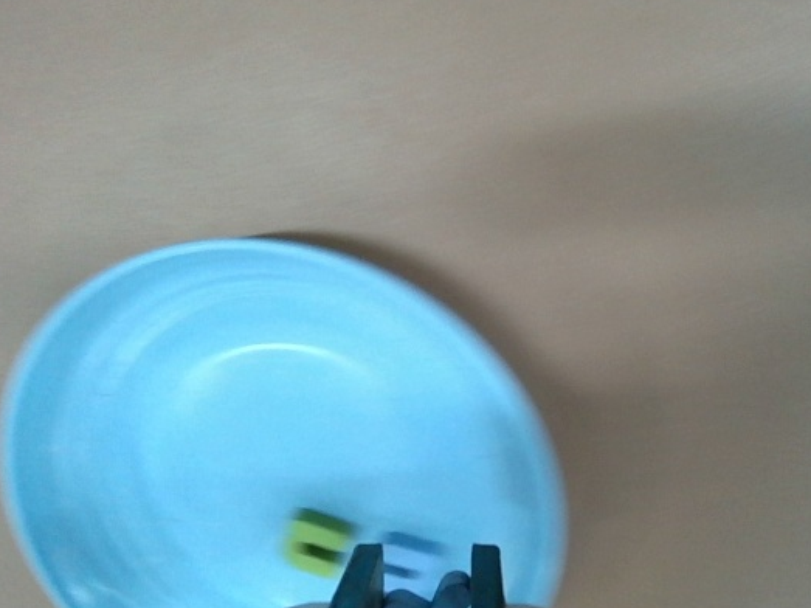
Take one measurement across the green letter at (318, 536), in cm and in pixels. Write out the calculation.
Real size ≈ 2.3 cm
Opposite edges: (306, 572), (325, 516)
Size in pixels = √((325 − 306)² + (572 − 516)²) = 59 px
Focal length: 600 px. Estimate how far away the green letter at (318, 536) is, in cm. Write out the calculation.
Depth = focal length × real size / size in pixels = 600 × 2.3 / 59 = 23.4 cm
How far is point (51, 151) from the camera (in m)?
0.20
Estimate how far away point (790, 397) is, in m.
0.20
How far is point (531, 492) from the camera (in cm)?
20.4
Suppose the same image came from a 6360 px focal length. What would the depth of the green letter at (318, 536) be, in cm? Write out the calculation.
Depth = focal length × real size / size in pixels = 6360 × 2.3 / 59 = 247.9 cm
